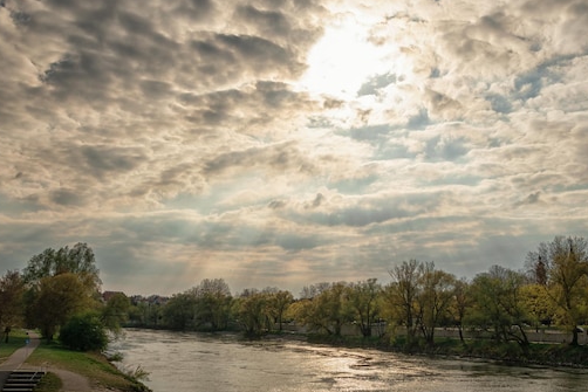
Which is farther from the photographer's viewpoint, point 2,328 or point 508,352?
point 508,352

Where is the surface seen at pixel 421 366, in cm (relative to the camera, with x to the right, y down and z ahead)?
(1588, 2130, 6524)

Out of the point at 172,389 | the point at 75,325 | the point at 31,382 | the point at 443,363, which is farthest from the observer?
the point at 443,363

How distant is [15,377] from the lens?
35286 mm

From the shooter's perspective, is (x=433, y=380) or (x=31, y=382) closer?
(x=31, y=382)

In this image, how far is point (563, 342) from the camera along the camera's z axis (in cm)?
7026

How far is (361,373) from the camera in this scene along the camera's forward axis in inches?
2270

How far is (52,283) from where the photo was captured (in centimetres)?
6934

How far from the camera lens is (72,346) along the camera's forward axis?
58.4 meters

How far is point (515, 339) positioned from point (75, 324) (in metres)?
58.7

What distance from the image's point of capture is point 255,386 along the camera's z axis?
153ft

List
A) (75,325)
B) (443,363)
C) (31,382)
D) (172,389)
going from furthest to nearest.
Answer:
(443,363) > (75,325) > (172,389) > (31,382)

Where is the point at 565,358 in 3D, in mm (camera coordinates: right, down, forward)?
(33703, 20205, 64305)

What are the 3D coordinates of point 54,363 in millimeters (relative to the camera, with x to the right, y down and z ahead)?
(-19377, 13565, 43561)

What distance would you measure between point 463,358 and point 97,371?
53.1 metres

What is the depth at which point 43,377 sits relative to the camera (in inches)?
1420

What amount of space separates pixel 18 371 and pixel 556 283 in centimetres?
6596

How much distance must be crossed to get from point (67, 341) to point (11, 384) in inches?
998

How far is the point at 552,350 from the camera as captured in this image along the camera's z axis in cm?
6762

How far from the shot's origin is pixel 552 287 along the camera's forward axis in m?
74.3

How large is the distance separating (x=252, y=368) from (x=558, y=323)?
133ft

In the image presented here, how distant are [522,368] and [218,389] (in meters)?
38.3

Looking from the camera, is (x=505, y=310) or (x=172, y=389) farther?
(x=505, y=310)
